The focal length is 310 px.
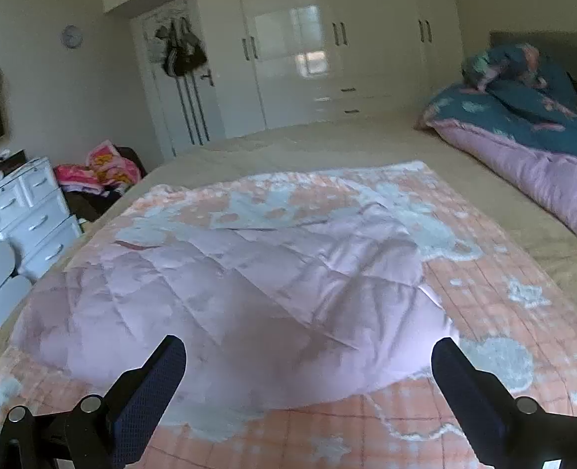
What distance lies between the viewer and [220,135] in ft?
10.646

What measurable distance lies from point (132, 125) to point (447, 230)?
3.240 metres

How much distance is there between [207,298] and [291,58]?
8.665ft

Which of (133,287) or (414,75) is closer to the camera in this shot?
(133,287)

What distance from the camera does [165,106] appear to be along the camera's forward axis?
3.140 metres

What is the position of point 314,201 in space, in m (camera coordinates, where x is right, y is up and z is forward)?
(0.061, 0.080, 0.730)

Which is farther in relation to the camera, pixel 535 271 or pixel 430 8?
pixel 430 8

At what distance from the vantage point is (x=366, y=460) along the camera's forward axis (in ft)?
0.692

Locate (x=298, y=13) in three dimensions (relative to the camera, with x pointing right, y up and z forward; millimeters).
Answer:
(47, 1945, 2159)

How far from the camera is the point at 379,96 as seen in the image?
248.4 cm

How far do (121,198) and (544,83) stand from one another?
6.295 ft

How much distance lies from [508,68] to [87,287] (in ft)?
4.806

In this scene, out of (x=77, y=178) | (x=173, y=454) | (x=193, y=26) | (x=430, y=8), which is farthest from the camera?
(x=193, y=26)

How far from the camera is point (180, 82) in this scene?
2969 mm

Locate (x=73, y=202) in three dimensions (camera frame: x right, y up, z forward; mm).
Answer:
(-1316, 215, 1517)

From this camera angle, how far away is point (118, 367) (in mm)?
265

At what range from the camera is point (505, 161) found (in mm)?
658

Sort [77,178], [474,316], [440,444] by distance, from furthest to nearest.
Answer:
[77,178]
[474,316]
[440,444]

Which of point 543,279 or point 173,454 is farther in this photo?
point 543,279

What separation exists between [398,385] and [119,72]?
349.4 centimetres

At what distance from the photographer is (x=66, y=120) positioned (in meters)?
1.824

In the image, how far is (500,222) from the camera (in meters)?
0.496

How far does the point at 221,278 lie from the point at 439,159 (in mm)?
837
